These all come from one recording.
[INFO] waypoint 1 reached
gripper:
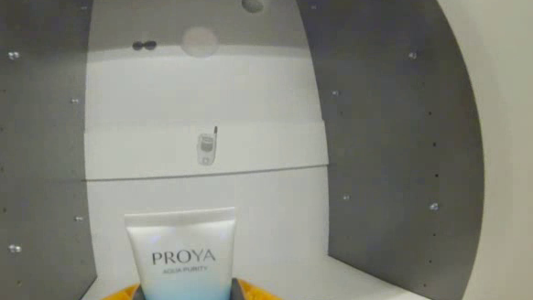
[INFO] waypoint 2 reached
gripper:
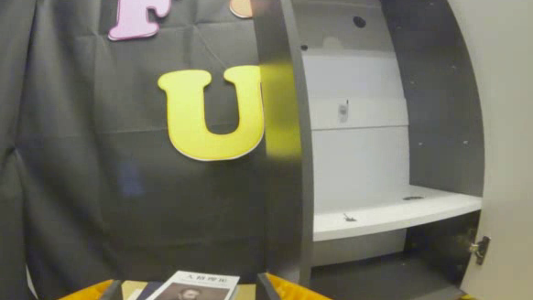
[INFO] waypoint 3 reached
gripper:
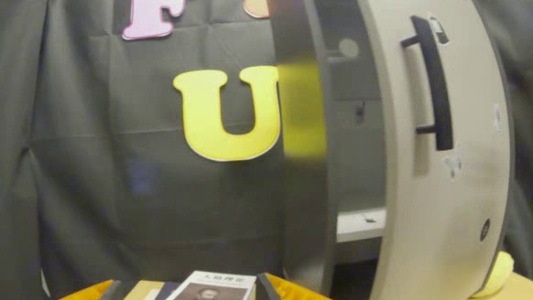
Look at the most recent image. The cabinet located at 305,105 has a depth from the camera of 48.5 centimeters.
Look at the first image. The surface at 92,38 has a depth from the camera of 37.6 centimeters.
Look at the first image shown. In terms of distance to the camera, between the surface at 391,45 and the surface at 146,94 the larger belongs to the surface at 146,94.
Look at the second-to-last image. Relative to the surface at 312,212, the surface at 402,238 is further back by 33.6 centimeters.
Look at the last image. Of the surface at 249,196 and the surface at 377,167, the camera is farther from the surface at 249,196.
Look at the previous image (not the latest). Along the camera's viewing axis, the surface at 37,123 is 75.2 centimeters out.
